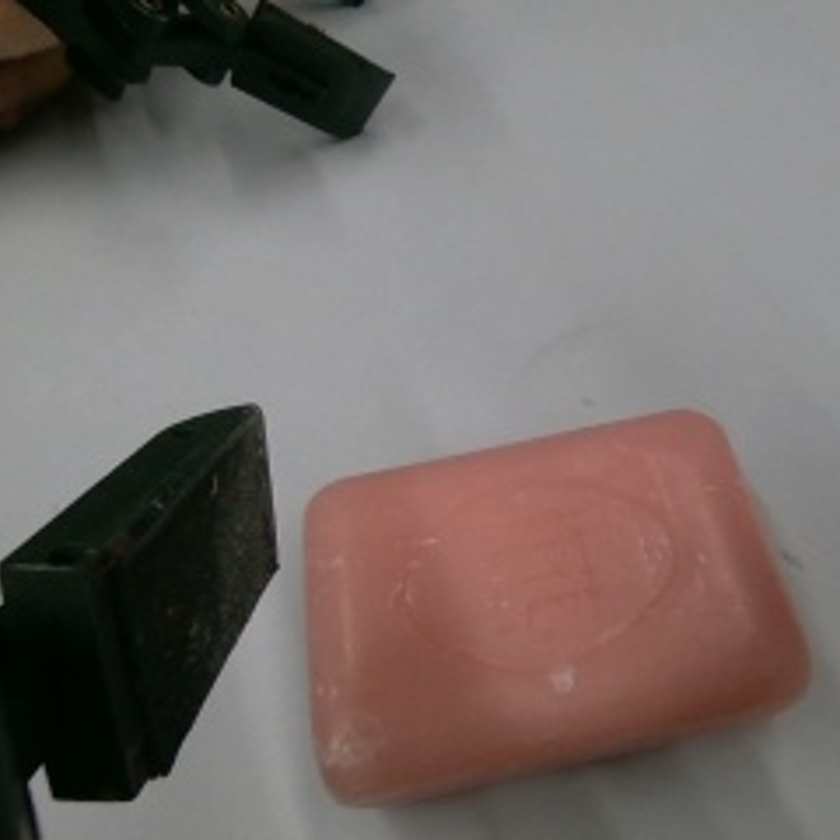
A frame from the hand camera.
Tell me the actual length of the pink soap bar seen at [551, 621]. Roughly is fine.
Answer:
7 cm
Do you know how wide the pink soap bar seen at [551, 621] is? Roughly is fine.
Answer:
5 cm
